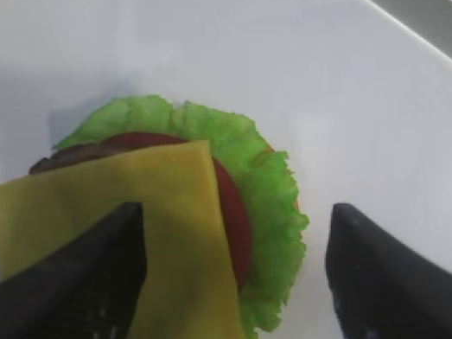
sideways + vertical offset from gripper axis to the cheese seen at [186, 325]

0.7 inches left; 1.7 inches down

Along the gripper's pointing direction, how far is the fingertip plane from the cheese seen at [186, 325]?

0.4 inches

